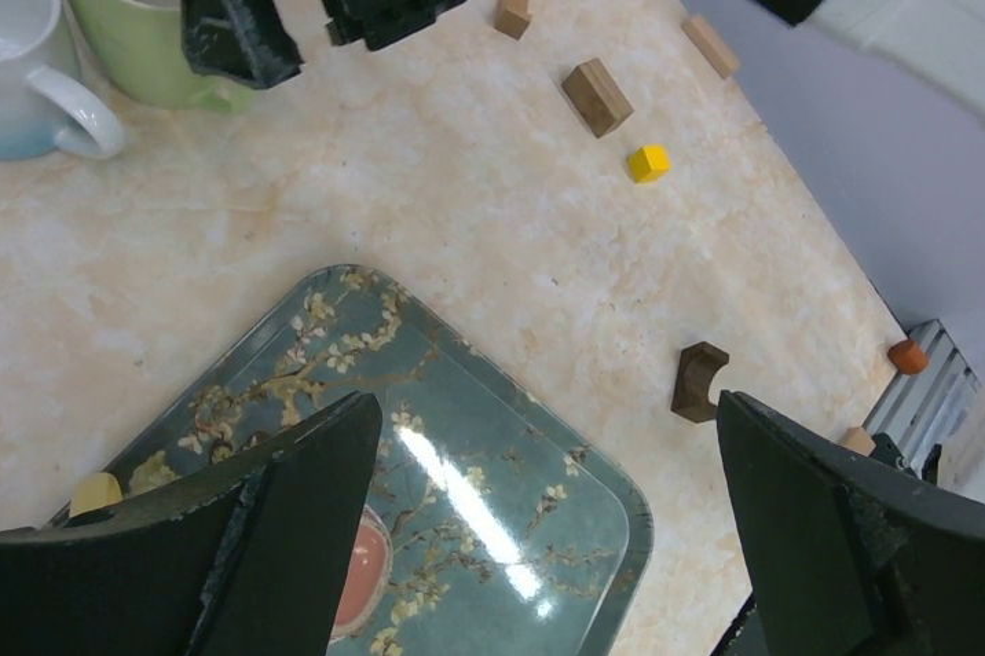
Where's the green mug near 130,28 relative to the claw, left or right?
Left

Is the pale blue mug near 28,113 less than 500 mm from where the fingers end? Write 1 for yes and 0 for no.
1

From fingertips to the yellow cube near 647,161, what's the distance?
439 mm

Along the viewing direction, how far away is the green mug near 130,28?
305 mm

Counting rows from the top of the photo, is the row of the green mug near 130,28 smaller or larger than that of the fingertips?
Smaller

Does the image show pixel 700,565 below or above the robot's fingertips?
Below

